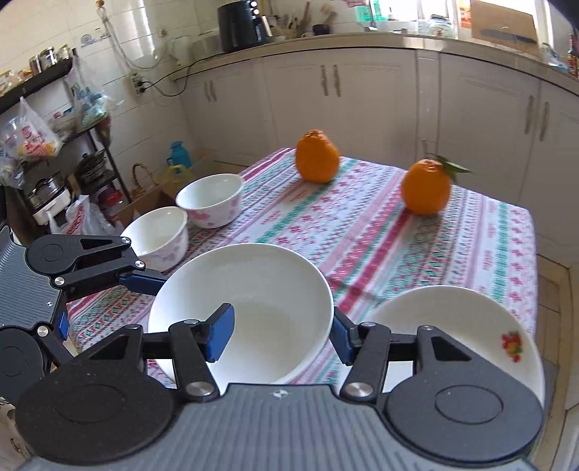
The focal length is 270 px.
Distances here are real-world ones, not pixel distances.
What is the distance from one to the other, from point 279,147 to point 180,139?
2.798 feet

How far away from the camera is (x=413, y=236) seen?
333 millimetres

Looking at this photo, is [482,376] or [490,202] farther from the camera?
[490,202]

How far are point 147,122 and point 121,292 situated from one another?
1.643m

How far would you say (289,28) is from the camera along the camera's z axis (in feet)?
4.047

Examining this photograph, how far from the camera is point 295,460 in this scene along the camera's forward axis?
3.4 cm

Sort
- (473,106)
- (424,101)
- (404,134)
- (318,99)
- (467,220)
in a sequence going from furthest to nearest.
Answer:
(318,99), (404,134), (424,101), (473,106), (467,220)

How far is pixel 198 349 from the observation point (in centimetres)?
7.8

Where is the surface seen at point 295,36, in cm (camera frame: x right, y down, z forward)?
(9.2, -128.5, 126.6)

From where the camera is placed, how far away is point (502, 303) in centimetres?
22.7

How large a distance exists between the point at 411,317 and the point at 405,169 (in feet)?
3.183

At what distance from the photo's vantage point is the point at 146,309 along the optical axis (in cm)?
31.0

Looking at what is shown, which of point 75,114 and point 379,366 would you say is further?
point 75,114

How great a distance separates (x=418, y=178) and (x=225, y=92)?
1.413m

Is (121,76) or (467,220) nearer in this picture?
(467,220)

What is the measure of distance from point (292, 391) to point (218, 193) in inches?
16.49

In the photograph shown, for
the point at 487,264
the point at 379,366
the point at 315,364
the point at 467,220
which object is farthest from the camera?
the point at 467,220

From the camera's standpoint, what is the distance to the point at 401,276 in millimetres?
289

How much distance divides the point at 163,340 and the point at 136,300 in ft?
0.921

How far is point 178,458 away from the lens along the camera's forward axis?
0.033 meters

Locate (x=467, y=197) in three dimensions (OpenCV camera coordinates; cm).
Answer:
(32.1, -8.8, 37.7)

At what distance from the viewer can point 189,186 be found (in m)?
0.427

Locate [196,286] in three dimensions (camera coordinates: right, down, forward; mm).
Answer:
(-56, 25, 172)
